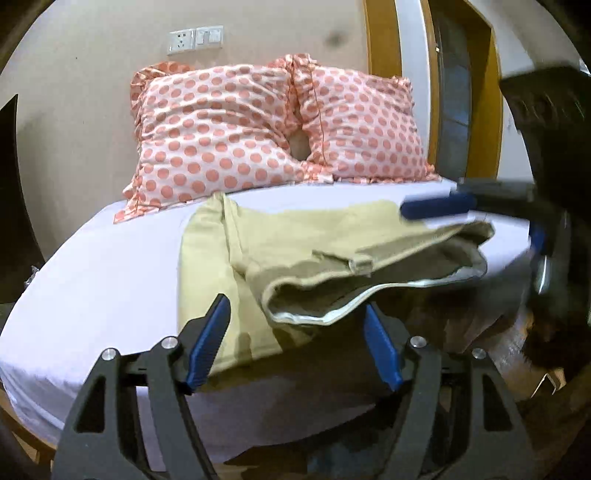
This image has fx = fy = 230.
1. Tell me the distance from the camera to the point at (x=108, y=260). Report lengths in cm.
25
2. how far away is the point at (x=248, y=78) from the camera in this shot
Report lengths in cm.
49
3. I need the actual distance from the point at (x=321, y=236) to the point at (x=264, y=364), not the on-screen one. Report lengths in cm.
16
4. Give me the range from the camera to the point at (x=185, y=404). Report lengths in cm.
5
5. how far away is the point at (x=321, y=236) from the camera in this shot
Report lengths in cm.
27
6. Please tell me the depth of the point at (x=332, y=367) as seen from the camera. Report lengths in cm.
15
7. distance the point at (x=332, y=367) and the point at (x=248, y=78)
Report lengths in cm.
65
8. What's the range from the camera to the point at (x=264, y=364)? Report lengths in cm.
14
